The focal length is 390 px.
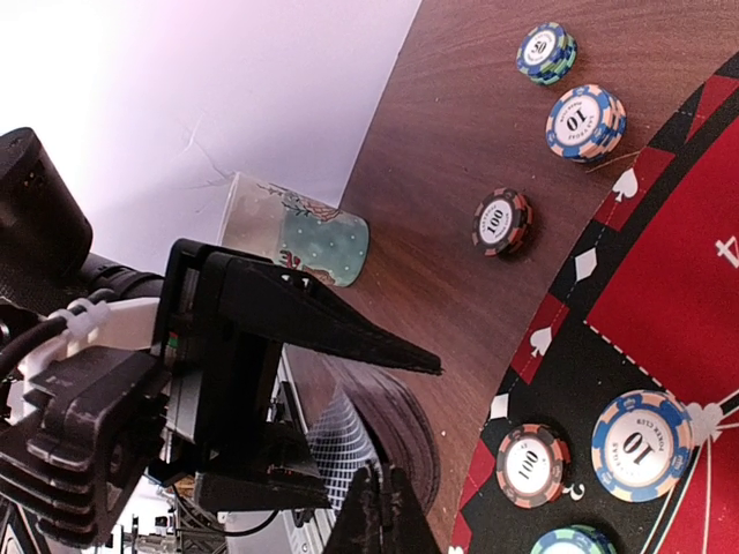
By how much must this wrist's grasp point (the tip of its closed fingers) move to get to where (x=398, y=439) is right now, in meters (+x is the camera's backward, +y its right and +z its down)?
(-0.005, 0.005, -0.011)

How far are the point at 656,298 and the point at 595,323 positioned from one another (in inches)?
1.22

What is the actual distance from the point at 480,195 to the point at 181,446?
0.220m

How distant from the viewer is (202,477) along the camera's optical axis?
0.119m

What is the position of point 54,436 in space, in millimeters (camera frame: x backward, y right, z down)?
(-48, -55, 28)

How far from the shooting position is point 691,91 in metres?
0.121

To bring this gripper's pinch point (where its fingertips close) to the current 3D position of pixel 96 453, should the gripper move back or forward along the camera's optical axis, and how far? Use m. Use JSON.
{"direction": "back", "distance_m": 0.039}

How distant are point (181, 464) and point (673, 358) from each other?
0.645 ft

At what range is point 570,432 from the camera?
14.7 centimetres

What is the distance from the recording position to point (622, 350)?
0.136 metres

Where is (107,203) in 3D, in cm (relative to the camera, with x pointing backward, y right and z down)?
(-45.8, -37.6, -9.9)

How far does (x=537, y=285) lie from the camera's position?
189mm

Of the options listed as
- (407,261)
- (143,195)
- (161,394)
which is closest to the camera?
(161,394)

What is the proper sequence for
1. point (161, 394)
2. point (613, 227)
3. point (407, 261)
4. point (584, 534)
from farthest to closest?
point (407, 261) → point (613, 227) → point (584, 534) → point (161, 394)

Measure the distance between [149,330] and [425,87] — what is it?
33.3 cm

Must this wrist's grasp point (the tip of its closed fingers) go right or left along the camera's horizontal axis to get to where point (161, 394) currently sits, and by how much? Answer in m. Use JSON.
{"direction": "left", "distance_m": 0.058}

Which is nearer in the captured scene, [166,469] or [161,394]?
[161,394]

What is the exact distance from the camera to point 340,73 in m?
0.473

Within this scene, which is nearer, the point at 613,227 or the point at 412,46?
the point at 613,227

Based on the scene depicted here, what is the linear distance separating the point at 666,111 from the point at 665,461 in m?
0.145

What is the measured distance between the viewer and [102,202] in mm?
454

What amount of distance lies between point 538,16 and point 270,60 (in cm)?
34.7

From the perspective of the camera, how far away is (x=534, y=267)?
0.637ft

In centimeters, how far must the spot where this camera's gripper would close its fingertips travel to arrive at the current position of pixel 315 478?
5.2

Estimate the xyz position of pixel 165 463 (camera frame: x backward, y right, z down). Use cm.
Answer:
(-13.0, -8.5, 7.7)

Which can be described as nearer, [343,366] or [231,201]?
[343,366]

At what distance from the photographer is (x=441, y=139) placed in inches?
12.04
